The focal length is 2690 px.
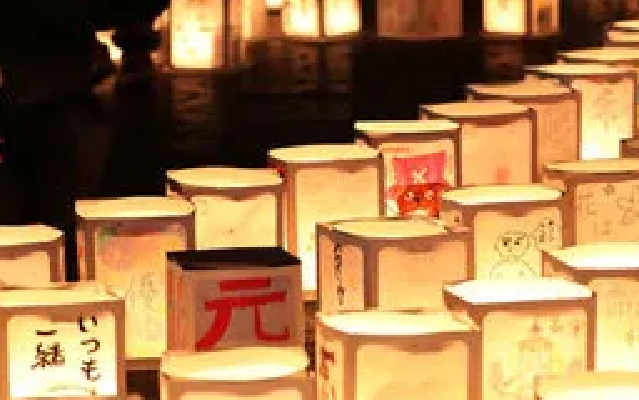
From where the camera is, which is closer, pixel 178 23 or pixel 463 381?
pixel 463 381

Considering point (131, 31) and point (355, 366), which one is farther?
point (131, 31)

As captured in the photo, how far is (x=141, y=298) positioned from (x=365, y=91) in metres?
3.10

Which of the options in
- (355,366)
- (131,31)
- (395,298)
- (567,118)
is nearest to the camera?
(355,366)

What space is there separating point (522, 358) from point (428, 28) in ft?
16.8

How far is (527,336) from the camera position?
376 centimetres

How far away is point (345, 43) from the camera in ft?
28.6

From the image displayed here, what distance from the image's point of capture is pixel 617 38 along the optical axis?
6522 mm

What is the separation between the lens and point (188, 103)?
24.8ft

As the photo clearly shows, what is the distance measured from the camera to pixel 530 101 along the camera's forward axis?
224 inches

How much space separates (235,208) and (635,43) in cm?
187

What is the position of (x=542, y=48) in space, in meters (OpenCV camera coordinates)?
(0.70, -0.47, 8.44)

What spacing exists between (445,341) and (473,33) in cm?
540

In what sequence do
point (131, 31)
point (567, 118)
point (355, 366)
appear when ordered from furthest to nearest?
point (131, 31) → point (567, 118) → point (355, 366)

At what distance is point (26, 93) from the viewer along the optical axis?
19.3ft

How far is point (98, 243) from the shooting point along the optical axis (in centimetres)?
459

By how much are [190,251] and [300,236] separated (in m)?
0.68

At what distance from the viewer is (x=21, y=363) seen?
154 inches

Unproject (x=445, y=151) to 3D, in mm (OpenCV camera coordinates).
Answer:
(244, -94, 5228)

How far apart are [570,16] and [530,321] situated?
540cm

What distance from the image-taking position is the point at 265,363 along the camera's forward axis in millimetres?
3583

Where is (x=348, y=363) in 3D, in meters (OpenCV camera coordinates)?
(0.04, 0.21, 3.54)

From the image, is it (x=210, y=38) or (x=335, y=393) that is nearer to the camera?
(x=335, y=393)
